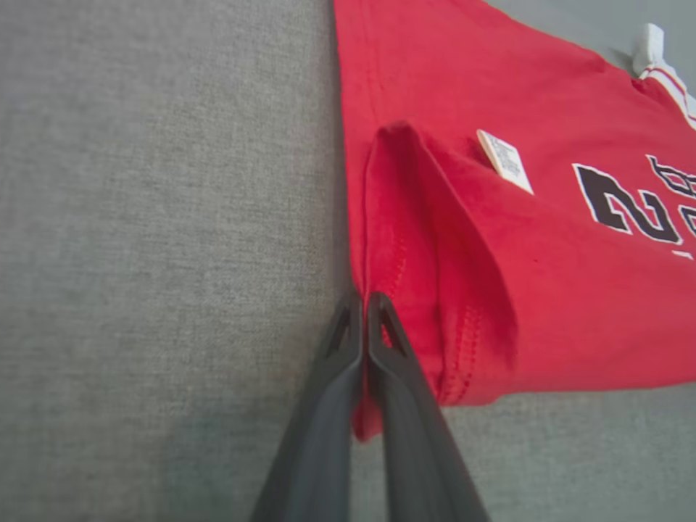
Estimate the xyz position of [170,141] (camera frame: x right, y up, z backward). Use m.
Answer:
(-0.061, 0.041, -0.127)

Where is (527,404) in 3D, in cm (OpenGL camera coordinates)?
(7.4, -5.9, -13.9)

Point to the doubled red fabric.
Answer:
[561,291]

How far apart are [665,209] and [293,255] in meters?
0.237

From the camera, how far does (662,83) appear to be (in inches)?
10.57

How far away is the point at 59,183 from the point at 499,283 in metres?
0.148

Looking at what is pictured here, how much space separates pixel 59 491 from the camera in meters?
0.088

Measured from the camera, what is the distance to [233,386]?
10.7cm

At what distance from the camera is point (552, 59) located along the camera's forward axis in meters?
0.229

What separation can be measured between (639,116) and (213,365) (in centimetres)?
32.2

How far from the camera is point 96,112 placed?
0.122 metres

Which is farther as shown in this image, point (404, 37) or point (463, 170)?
point (404, 37)

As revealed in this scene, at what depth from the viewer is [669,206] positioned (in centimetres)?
21.2

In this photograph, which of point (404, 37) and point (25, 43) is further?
point (404, 37)

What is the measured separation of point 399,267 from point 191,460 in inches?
3.50

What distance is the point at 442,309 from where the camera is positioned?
12.9 cm

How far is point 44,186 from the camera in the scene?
0.109 m

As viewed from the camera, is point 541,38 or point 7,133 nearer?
point 7,133
